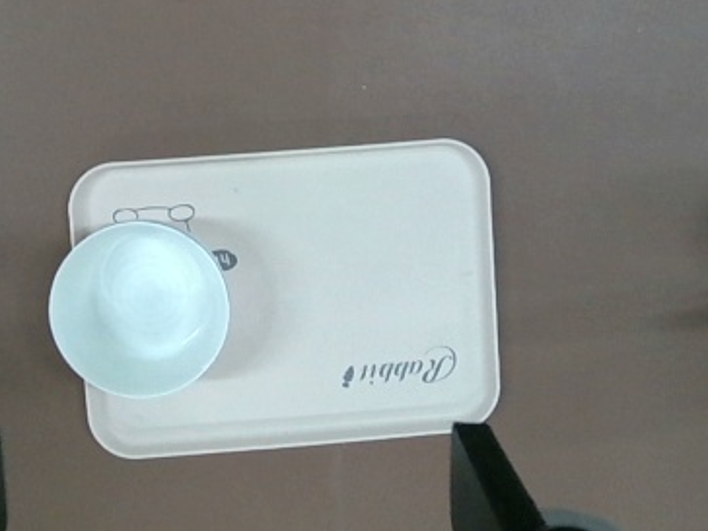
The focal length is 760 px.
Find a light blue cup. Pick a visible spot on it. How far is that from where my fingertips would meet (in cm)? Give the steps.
Where the fingertips would meet: pixel (231, 439), depth ≈ 16.4 cm
Light blue cup: pixel (141, 300), depth ≈ 54.2 cm
Ahead = object depth - fingertip depth = 54.2 - 16.4 = 37.8 cm
Right of the fingertips ≈ -8.8 cm
Down from the fingertips ≈ 4.3 cm
Total distance = √(ahead² + right² + down²) = √(37.8² + (-8.8)² + 4.3²) = 39.0 cm
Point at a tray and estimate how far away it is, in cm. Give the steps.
Location: (353, 251)
Edges: (276, 153), (296, 444)
Size in the image = √((296 - 276)² + (444 - 153)²) = 292 px
True size ≈ 21.9 cm
Distance from the camera = focal length · true size / size in the image = 760 · 21.9 / 292 = 57.0 cm
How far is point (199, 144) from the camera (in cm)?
55.1
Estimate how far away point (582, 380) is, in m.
0.57
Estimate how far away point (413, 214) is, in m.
0.56
